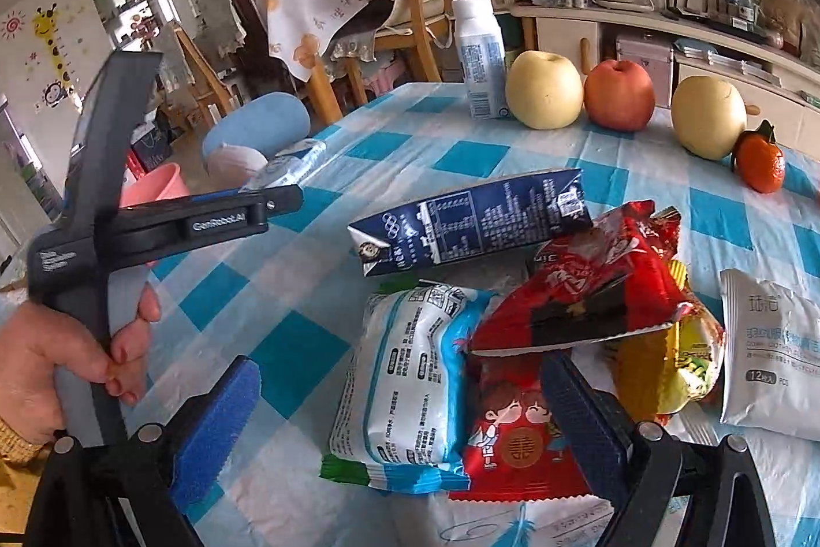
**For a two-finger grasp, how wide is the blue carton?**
A gripper closing on the blue carton needs an opening of about 1.5 inches.

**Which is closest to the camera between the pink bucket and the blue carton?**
Looking at the pink bucket and the blue carton, what sits nearer the lens is the blue carton.

